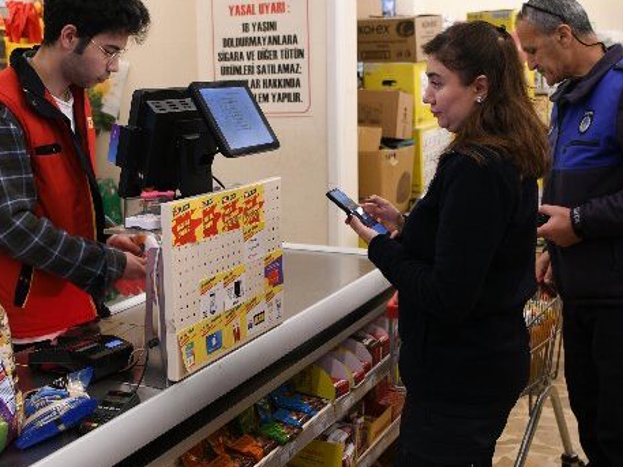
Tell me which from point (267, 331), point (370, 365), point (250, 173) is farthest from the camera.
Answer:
point (250, 173)

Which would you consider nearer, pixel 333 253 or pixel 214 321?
pixel 214 321

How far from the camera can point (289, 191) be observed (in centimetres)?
401

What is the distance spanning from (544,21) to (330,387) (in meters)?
1.34

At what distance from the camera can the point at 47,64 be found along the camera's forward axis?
2129 mm

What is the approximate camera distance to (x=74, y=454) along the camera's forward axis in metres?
1.49

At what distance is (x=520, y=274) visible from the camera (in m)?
1.96

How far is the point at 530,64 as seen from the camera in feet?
9.06

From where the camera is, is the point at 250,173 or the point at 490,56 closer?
the point at 490,56

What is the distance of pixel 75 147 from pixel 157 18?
8.57ft

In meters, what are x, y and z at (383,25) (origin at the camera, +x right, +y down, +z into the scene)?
(0.42, -1.22, 4.91)

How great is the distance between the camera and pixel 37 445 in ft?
4.96

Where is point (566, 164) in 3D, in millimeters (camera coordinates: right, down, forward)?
(827, -225, 2725)

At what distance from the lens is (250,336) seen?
1996mm

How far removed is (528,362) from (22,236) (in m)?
1.23

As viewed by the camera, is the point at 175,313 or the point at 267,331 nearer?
the point at 175,313

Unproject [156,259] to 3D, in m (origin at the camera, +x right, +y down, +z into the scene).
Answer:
(-0.32, 0.05, 1.75)

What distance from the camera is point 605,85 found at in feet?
8.60

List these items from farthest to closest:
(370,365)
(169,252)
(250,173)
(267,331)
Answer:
(250,173), (370,365), (267,331), (169,252)

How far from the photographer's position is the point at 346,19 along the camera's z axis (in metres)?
3.80

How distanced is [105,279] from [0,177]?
1.09 feet

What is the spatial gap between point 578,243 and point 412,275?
3.21 feet

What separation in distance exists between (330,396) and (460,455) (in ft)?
1.76
